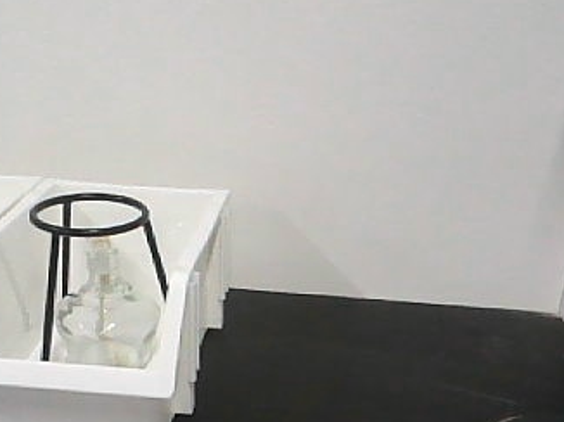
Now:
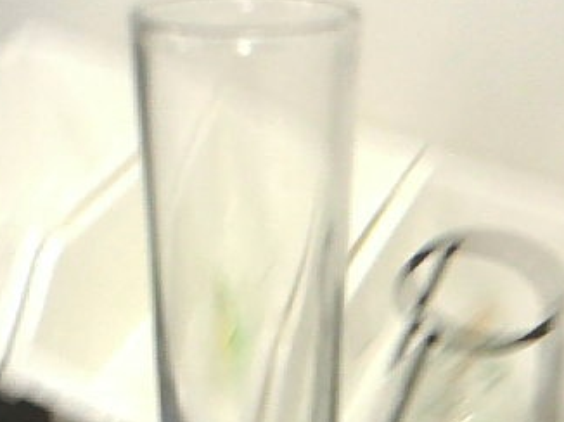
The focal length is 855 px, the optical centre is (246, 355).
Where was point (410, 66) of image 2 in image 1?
[58, 103]
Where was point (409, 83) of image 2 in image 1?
[60, 118]
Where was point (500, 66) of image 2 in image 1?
[121, 91]
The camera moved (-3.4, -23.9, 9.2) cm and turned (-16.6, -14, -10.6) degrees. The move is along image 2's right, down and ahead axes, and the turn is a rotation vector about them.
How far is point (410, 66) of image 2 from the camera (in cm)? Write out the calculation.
In image 1: (58, 103)
Lens distortion: small
Without the rotation = (58, 103) rotated by (16.6, 14, 10.6) degrees = (339, -208)
Parallax in y = -208 - 66 = -274 px
Pixels from centre = -208 - 355 = -563 px
Depth = (focal length * move down - pixels from centre * move ahead) / parallax = (855 * (-23.9) - (-563) * 9.2) / (-274) = (-20434.5 - (-5179.6)) / (-274) = -15254.9 / (-274) = 55.7 cm
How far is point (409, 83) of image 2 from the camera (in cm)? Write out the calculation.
In image 1: (60, 118)
Lens distortion: small
Without the rotation = (60, 118) rotated by (16.6, 14, 10.6) degrees = (338, -189)
Parallax in y = -189 - 83 = -272 px
Pixels from centre = -189 - 355 = -544 px
Depth = (focal length * move down - pixels from centre * move ahead) / parallax = (855 * (-23.9) - (-544) * 9.2) / (-272) = (-20434.5 - (-5004.8)) / (-272) = -15429.7 / (-272) = 56.7 cm
